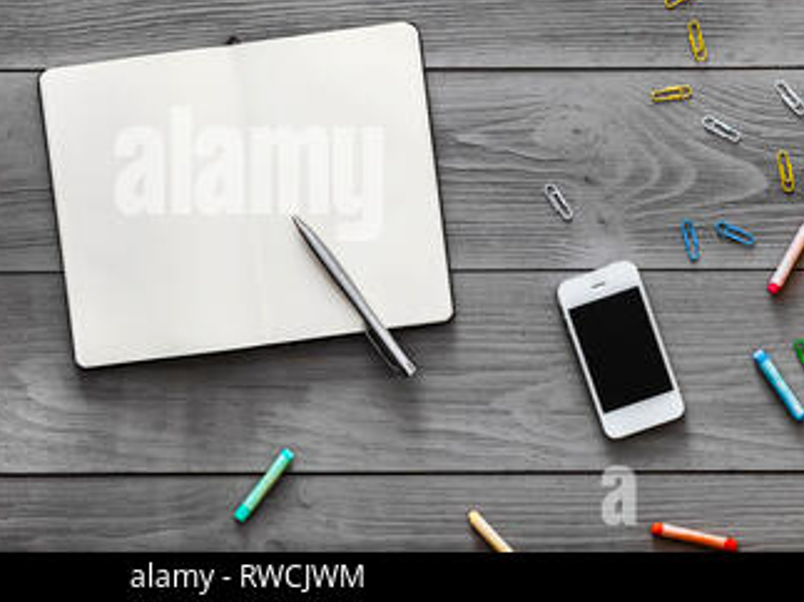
Quick one: depth of the silver pen near [357, 302]?
A) 4.988 m
B) 2.347 m
C) 1.104 m
C

Quick one: depth of the orange crayon near [695, 538]?
A) 1.110 m
B) 2.289 m
A

Quick one: depth of the white smartphone near [621, 349]?
A) 2.410 m
B) 1.111 m
B

Quick one: depth of the surface at [655, 473]?
A) 1.676 m
B) 1.117 m
B

Quick one: depth of the open notebook near [240, 187]?
A) 1.117 m
B) 1.853 m
A

Quick one: depth of the surface at [523, 247]?
A) 0.323 m
B) 1.123 m
C) 0.602 m
B

In this picture, how far from the camera is the surface at [113, 376]?
A) 1.677 m
B) 1.119 m
B

